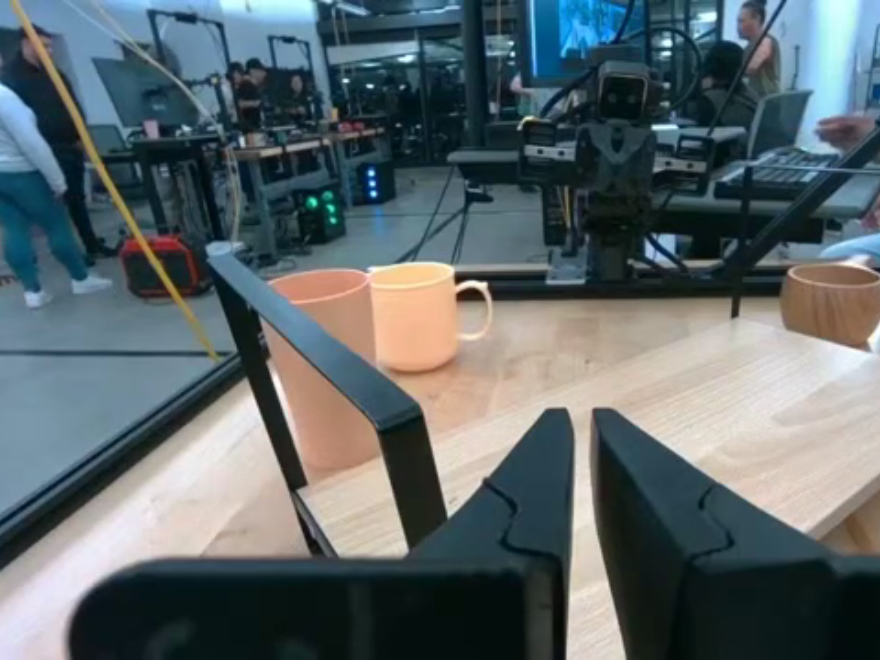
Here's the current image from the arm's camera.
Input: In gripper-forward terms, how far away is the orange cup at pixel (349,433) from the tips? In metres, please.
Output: 0.274
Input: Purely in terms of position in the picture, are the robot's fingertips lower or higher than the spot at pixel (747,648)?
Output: higher
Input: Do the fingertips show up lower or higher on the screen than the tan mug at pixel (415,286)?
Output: lower
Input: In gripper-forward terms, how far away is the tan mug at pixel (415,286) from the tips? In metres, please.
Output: 0.418
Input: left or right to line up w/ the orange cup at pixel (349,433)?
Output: left
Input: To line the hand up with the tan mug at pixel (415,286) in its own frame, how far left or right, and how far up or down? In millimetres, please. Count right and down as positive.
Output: -112, 85
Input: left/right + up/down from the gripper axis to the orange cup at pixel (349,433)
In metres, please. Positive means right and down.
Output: -0.137, 0.153
